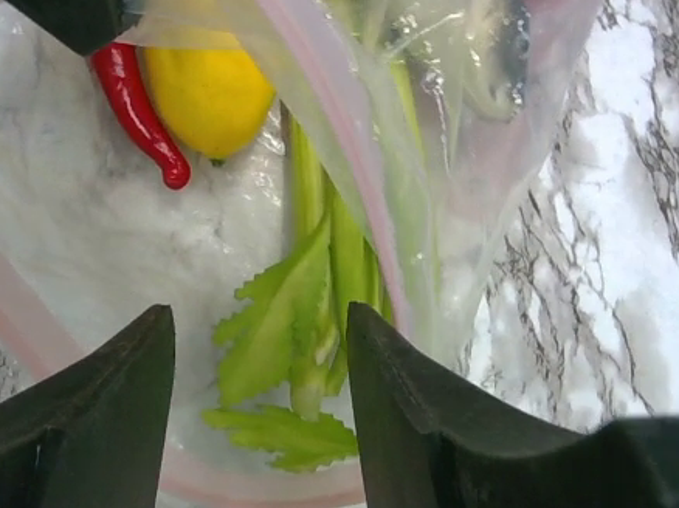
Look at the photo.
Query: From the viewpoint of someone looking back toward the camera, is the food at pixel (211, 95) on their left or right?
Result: Right
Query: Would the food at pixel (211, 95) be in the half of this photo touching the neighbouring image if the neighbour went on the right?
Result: No
